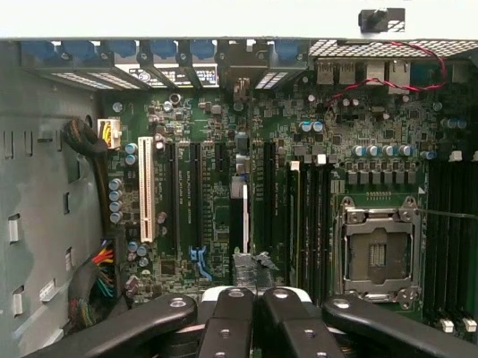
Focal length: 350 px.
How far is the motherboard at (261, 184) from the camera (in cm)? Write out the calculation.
Real span ≈ 31.6 cm
Opposite edges: (109, 174), (474, 200)
Span in the image = √((474 − 109)² + (200 − 174)²) = 366 px
Distance from the camera = focal length × real span ÷ span in the image = 350 × 31.6 ÷ 366 = 30.2 cm
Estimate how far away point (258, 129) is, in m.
0.298
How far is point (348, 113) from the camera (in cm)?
29.7
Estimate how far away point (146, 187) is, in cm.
28.6
